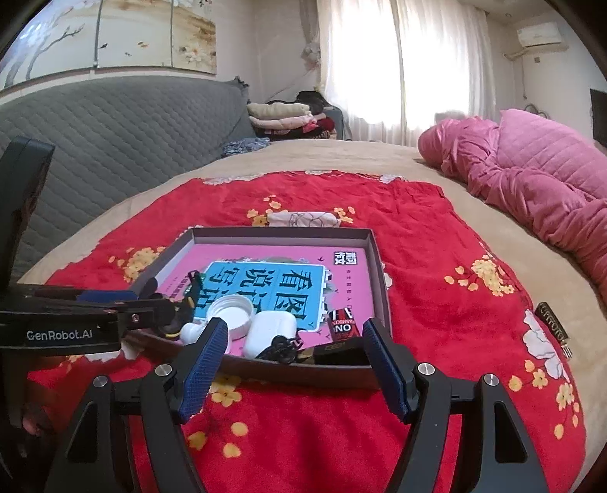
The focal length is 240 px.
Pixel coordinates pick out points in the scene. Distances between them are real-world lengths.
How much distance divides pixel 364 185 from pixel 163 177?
0.87 meters

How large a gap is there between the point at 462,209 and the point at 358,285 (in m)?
0.46

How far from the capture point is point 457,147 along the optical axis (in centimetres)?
70.9

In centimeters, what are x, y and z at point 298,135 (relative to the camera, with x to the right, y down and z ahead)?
(-3.7, -90.9, 181.6)

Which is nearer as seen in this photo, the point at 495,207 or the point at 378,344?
the point at 378,344

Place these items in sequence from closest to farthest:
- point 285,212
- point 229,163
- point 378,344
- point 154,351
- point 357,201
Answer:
1. point 378,344
2. point 154,351
3. point 285,212
4. point 357,201
5. point 229,163

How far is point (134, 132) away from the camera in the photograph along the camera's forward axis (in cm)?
73.4

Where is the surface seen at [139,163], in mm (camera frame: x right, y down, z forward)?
(-680, -360, 787)

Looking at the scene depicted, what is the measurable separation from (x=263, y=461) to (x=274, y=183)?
0.64 m

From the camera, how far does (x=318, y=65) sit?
222.0cm

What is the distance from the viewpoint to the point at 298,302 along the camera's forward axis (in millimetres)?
263

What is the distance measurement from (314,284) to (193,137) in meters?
1.22

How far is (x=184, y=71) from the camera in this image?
119.5 centimetres

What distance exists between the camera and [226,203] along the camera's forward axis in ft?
1.86

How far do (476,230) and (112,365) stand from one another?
0.67m

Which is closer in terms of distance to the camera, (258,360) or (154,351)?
(258,360)

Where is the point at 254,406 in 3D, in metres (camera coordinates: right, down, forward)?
(-0.040, 0.132, 0.163)

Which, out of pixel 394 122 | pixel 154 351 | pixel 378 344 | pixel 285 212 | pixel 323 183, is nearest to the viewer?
pixel 378 344

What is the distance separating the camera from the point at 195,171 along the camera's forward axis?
38.26 inches

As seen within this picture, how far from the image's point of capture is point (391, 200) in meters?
0.54

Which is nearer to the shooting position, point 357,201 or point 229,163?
point 357,201

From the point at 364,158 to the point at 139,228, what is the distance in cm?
95.4

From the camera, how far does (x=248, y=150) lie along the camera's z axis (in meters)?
1.41
